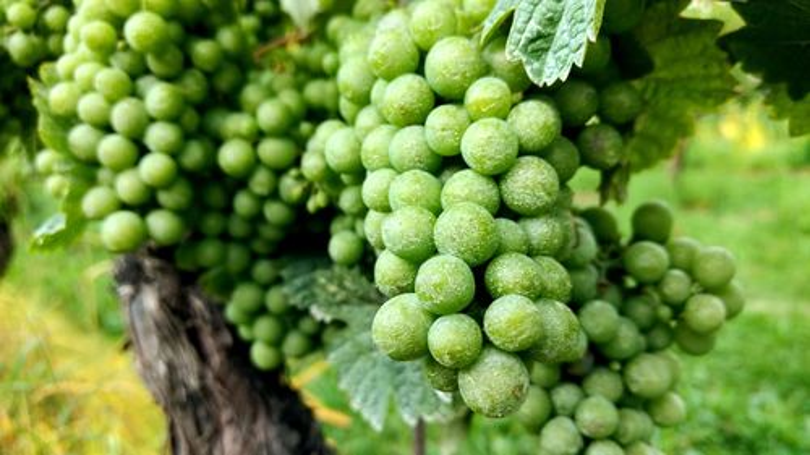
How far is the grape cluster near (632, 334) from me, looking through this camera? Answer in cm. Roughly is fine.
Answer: 28 centimeters.
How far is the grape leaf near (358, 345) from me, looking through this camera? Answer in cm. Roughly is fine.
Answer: 33 centimeters.
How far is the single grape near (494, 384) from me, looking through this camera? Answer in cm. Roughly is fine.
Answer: 22 centimeters.
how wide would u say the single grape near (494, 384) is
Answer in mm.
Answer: 13 millimeters.
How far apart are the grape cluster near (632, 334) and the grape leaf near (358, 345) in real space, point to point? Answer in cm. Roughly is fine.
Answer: 8 centimeters.
